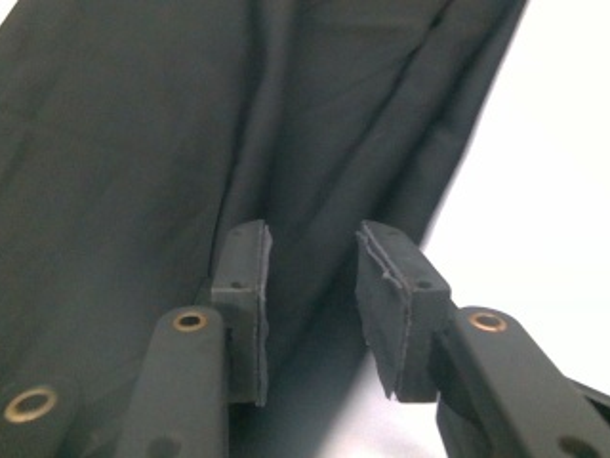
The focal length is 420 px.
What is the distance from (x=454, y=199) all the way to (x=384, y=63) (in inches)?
2.72

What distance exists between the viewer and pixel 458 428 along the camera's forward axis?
0.069 meters

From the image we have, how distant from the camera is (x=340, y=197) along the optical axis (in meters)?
0.151

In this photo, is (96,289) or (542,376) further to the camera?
(96,289)

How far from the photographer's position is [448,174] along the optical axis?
0.147 m

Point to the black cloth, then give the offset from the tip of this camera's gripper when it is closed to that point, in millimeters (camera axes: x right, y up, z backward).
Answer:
(109, 144), offset (-85, 43, -60)

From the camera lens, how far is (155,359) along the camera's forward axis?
0.196 feet

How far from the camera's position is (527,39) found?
17.3 centimetres

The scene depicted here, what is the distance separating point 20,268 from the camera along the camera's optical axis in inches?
6.13

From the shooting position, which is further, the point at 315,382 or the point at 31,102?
the point at 31,102

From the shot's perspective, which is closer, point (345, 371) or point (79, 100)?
point (345, 371)

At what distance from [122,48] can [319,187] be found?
0.375 feet

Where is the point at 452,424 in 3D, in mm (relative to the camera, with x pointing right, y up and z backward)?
(25, -33, -71)

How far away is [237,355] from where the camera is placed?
0.073m

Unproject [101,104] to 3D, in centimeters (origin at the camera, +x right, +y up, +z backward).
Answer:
(-9.0, 5.6, -17.7)

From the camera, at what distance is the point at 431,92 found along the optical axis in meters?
0.165

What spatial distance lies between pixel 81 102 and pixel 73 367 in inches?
4.53

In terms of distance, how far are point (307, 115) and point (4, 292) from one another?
0.138 m
